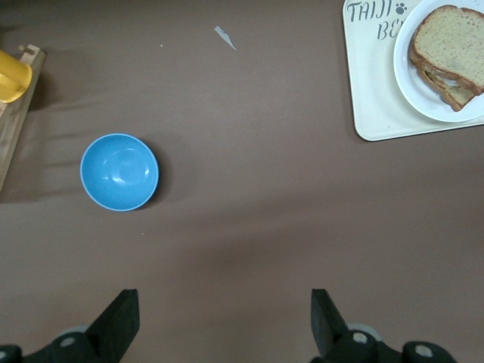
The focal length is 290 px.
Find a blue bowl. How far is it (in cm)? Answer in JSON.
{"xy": [119, 173], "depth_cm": 54.6}
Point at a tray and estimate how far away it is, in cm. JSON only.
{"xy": [383, 115], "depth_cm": 54.2}
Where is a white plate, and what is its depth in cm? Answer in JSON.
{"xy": [427, 102], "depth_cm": 53.7}
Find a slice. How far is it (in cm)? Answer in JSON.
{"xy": [448, 41], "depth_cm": 47.8}
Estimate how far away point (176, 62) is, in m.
0.532
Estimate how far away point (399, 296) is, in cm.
58.4
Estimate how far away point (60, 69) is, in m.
0.534
